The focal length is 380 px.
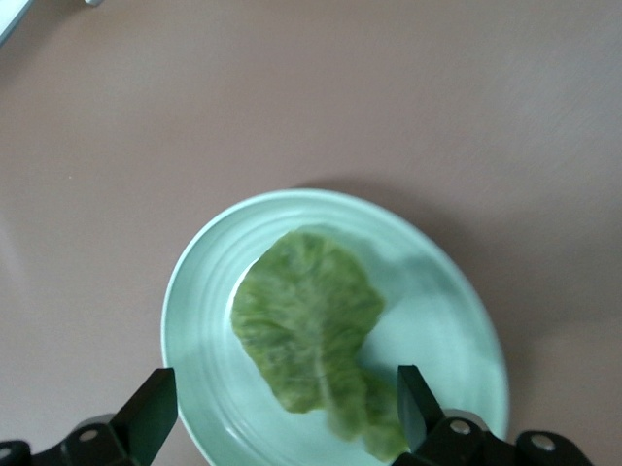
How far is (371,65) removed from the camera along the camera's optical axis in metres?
0.197

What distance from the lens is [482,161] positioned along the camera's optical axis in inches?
7.19

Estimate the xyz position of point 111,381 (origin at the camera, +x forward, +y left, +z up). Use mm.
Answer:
(308, 167, -121)

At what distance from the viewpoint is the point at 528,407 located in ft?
0.617

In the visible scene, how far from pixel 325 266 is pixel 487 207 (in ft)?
0.286

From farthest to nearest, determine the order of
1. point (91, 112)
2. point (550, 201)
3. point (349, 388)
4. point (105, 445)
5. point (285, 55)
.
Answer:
point (91, 112), point (285, 55), point (349, 388), point (550, 201), point (105, 445)

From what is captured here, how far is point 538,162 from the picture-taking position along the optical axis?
17.3cm

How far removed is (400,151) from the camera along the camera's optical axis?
19.7 cm

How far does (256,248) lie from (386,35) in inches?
5.28

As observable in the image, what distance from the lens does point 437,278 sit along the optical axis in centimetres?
18.2

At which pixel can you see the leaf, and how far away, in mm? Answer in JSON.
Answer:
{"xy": [308, 328], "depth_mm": 206}

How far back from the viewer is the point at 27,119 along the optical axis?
30.7 cm

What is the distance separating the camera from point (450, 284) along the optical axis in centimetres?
17.8

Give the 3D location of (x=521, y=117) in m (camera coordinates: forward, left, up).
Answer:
(0.174, -0.097, 0.054)

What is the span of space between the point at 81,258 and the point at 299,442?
22.3 cm

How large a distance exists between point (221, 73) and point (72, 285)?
0.716 feet

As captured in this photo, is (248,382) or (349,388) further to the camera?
(248,382)

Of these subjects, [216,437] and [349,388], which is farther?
[216,437]
